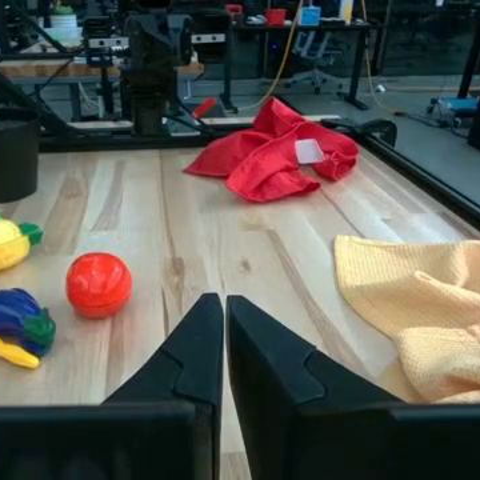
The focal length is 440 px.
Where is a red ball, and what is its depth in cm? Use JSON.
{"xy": [98, 272], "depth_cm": 35.3}
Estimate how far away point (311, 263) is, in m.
0.431
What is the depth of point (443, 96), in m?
4.448
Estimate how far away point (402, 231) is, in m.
0.486
